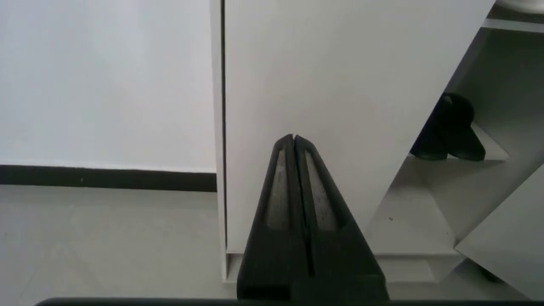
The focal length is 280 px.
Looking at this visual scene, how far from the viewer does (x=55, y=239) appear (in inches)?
26.04

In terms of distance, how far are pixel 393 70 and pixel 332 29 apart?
0.264ft

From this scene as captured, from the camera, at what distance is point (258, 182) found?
38.0cm

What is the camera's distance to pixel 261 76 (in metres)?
0.28

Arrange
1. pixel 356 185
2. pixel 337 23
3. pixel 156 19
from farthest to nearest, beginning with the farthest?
pixel 156 19, pixel 356 185, pixel 337 23

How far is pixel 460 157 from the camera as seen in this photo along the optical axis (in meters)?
0.46

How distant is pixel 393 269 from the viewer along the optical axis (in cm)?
67.4

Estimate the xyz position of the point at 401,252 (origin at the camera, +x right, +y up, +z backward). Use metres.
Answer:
(0.267, -0.197, -0.571)

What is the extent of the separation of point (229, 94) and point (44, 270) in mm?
640

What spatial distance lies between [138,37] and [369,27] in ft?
1.47

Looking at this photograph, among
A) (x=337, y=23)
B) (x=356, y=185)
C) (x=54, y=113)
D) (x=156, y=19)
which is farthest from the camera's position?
(x=54, y=113)

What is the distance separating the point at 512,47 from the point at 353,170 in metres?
0.41

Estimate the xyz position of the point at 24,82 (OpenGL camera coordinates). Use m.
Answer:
(-0.512, 0.153, -0.578)

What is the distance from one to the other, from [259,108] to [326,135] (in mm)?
90

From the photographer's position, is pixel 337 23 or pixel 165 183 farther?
pixel 165 183

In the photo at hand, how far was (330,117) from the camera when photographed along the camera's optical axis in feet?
1.04

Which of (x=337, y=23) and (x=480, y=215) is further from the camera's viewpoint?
(x=480, y=215)

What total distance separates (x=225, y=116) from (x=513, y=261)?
1.893 feet

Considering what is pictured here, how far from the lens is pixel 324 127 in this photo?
0.33 m

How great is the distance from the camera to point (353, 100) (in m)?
0.31

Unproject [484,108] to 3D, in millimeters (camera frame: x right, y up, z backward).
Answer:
(422, 94, -552)

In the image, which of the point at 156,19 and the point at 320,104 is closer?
the point at 320,104

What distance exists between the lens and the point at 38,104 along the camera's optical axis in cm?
61.2
